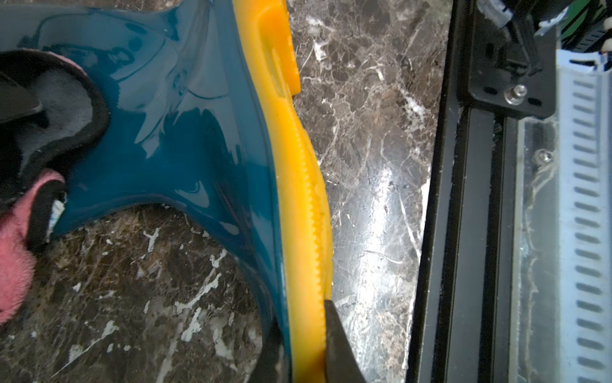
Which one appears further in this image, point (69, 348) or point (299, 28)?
point (299, 28)

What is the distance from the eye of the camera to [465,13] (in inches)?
7.63

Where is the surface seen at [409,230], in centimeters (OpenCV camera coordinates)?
(7.7, 2.7, 15.6)

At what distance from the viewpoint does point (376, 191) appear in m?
0.161

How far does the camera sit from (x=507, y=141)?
6.64 inches

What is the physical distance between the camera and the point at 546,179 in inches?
6.24

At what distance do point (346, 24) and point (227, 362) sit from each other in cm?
26.1

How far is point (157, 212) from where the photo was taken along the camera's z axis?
152 millimetres

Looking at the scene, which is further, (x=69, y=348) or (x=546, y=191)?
(x=546, y=191)

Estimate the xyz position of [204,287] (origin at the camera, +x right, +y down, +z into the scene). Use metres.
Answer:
(-0.066, 0.061, 0.143)

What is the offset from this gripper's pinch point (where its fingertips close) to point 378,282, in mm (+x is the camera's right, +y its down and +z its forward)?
(52, 9, 53)

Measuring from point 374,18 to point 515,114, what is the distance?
139 millimetres

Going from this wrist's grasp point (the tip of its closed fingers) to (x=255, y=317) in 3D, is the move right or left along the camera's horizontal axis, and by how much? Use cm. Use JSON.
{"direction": "left", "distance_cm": 3.2}

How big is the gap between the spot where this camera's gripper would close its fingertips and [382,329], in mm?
79

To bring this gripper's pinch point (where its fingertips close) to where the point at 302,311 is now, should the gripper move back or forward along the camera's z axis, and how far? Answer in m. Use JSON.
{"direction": "back", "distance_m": 0.036}

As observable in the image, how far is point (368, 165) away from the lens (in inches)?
6.47

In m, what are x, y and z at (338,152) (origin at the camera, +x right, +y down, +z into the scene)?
(0.027, -0.028, 0.166)

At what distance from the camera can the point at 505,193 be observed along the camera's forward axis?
159 mm

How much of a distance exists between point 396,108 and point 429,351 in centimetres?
16.5

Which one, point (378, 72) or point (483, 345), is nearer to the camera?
point (483, 345)

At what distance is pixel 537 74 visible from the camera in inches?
6.71

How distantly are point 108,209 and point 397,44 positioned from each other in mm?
255

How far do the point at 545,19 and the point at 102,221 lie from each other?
0.366 meters

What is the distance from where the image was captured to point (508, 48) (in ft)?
0.548

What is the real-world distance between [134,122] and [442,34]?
0.839 feet
